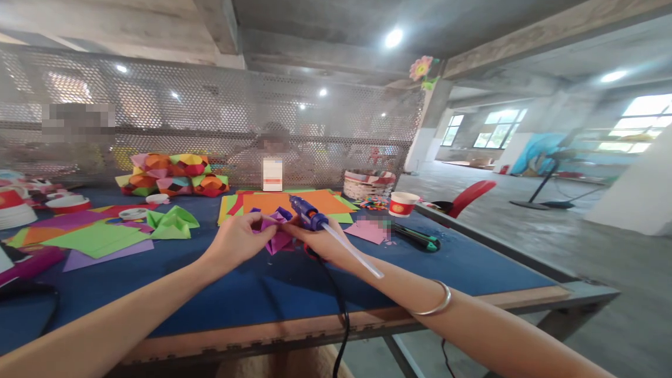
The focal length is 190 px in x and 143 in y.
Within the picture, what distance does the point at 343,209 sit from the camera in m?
0.55

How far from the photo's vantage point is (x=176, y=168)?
48.2cm

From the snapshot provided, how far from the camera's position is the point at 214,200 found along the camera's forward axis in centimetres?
53.7

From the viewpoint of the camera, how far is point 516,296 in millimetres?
310

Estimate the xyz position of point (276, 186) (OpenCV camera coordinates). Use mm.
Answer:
(-217, -14, 654)

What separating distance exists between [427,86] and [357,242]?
73.4cm

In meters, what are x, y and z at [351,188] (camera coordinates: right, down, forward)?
(0.052, 0.001, 0.691)

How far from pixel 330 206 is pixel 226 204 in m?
0.31

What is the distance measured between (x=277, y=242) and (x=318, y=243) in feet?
0.21

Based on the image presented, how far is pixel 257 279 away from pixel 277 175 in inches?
18.71

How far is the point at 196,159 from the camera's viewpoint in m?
0.49

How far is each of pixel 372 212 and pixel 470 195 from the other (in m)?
0.95

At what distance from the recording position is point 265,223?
0.28m

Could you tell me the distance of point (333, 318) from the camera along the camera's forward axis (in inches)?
8.60

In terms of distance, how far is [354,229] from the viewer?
0.45m

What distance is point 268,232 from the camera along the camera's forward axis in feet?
0.86

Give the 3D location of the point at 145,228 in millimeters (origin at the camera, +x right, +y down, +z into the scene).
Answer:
(-403, 111, 329)

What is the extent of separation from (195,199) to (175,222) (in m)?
0.24
